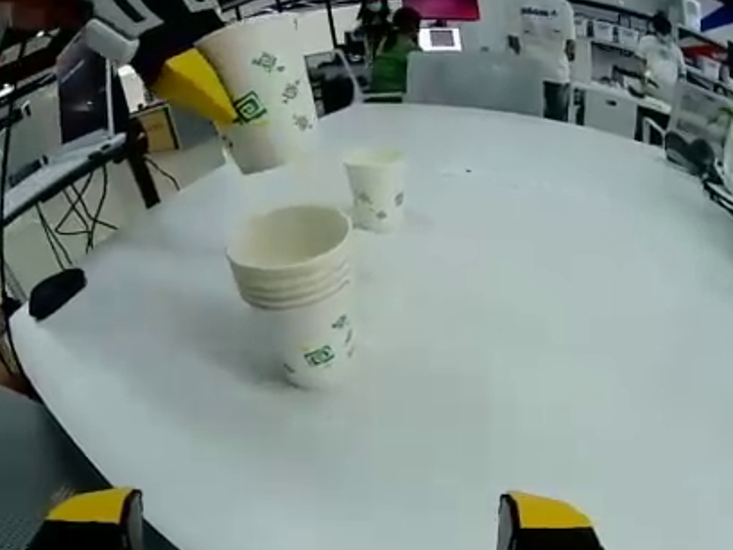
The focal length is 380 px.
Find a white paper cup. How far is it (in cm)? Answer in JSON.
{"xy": [377, 172], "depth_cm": 36.9}
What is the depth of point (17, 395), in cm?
28.4
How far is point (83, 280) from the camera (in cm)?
45.7
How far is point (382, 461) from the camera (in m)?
0.216
